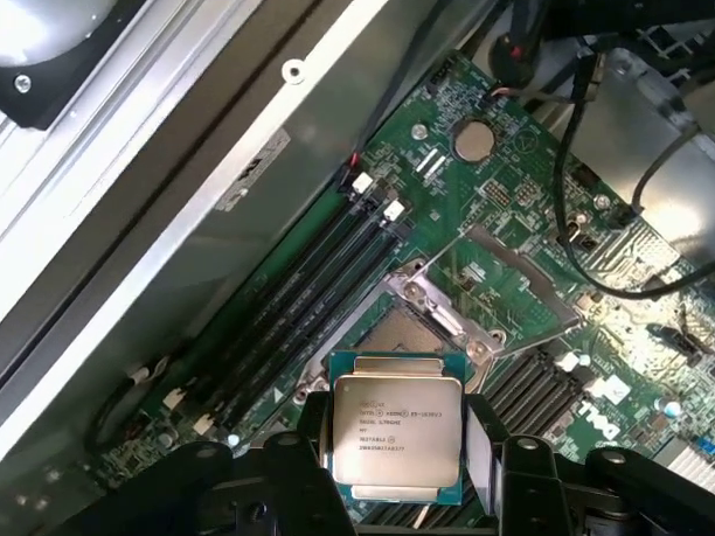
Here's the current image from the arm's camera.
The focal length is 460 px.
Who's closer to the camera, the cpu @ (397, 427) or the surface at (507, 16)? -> the cpu @ (397, 427)
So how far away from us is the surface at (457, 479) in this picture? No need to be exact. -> approximately 13 centimeters
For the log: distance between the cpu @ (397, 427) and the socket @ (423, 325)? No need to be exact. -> approximately 11 centimeters
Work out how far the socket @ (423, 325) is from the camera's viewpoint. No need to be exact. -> approximately 24 centimeters
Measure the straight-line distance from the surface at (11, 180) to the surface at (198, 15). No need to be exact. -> approximately 15 centimeters
